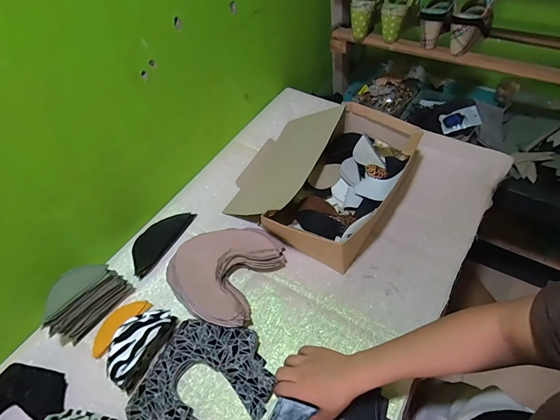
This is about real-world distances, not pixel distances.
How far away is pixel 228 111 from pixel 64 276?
48.2 centimetres

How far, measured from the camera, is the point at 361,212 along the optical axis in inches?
26.35

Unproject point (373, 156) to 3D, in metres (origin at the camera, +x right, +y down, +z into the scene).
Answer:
(0.209, -0.118, 0.729)

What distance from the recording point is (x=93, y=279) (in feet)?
1.93

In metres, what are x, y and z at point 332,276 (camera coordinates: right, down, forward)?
(0.100, 0.125, 0.622)

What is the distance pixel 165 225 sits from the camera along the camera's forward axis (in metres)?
0.73

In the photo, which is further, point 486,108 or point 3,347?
point 486,108

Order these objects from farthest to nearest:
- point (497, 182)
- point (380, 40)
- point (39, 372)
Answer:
point (380, 40) → point (497, 182) → point (39, 372)

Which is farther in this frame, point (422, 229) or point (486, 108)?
point (486, 108)

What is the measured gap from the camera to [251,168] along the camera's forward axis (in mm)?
813

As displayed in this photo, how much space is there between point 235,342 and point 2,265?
0.37 m

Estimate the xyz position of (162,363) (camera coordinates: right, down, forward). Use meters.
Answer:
(-0.181, 0.240, 0.539)

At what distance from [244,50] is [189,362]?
67.3cm

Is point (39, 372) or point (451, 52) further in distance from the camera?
point (451, 52)

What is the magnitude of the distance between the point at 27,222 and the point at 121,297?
19.4 cm

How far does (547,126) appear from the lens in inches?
32.45

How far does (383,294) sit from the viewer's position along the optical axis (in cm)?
58.3

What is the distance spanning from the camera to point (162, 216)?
2.435 feet

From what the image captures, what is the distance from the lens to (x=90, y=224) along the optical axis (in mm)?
623

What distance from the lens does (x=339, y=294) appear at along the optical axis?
0.60 m

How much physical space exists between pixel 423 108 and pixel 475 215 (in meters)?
0.45

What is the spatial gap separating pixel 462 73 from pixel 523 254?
25.11 inches

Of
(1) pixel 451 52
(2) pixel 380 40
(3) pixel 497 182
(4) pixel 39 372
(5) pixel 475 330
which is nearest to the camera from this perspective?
(5) pixel 475 330
